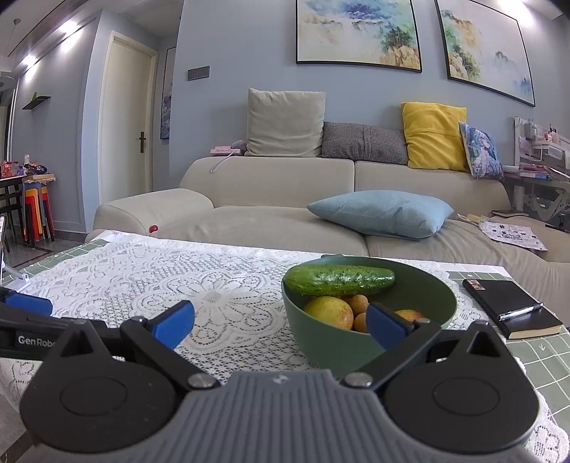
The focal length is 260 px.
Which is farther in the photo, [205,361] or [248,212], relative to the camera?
[248,212]

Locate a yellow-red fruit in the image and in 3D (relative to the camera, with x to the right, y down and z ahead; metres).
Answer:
(330,312), at (0.052, 0.077, 0.274)

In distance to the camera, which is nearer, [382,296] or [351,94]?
[382,296]

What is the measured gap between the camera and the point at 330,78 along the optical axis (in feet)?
4.573

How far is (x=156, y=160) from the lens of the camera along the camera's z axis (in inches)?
112.80

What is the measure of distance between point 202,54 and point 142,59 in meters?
1.625

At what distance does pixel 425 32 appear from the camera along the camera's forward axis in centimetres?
116.5

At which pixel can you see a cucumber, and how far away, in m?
[340, 280], 0.302 m

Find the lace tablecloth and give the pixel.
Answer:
(214,285)

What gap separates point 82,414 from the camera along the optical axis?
0.116 feet

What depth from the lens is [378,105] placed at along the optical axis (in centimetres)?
137.8

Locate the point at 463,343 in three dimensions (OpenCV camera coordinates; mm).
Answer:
(57, 32, 64)

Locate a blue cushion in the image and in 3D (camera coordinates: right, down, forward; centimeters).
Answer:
(381, 214), at (31.3, -8.0, 78.6)

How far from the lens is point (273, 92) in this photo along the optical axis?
139.1 cm

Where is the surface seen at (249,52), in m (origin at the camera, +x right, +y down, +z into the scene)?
(-0.208, -1.232, 1.438)

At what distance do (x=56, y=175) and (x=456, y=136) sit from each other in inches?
132.73

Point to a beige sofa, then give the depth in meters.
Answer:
(285, 199), 1.373 meters

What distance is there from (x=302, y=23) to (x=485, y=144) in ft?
4.440

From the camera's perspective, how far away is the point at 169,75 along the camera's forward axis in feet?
8.301

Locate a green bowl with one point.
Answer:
[424,285]

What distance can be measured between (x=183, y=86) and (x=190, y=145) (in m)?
0.460

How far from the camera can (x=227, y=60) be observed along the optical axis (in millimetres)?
1478

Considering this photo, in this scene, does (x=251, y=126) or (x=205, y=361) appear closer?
(x=205, y=361)
